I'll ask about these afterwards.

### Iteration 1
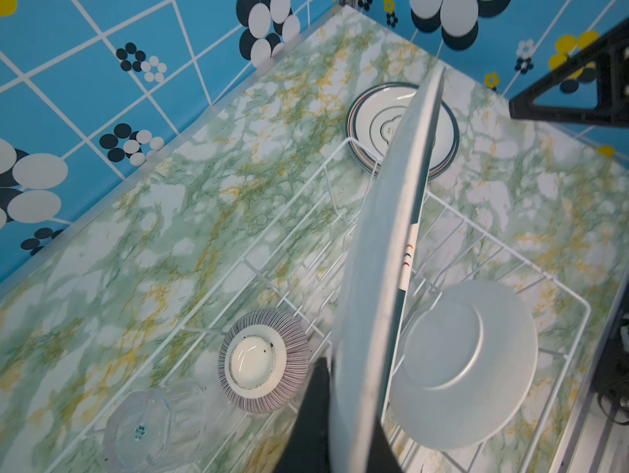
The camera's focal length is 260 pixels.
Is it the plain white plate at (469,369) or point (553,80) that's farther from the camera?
the plain white plate at (469,369)
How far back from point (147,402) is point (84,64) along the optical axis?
0.092 meters

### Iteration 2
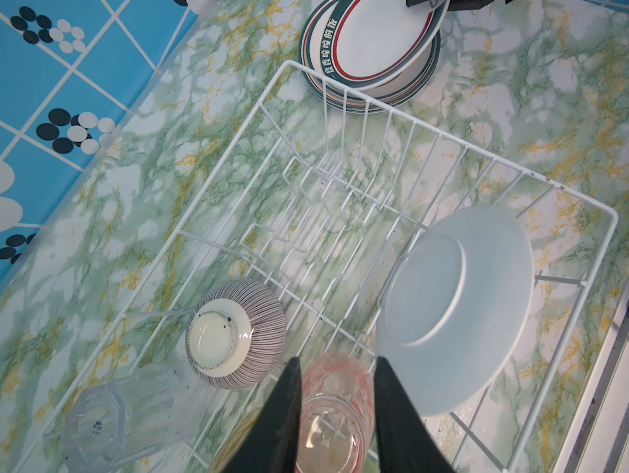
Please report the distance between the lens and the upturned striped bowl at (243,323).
0.281 meters
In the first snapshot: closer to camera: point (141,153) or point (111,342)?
point (111,342)
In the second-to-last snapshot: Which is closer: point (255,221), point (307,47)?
point (255,221)
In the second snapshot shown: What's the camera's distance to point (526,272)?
0.158 meters
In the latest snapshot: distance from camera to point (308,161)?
0.377 meters
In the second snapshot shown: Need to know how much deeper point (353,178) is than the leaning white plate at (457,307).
0.176 meters
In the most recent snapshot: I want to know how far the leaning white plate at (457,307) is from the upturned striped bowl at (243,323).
0.201 meters
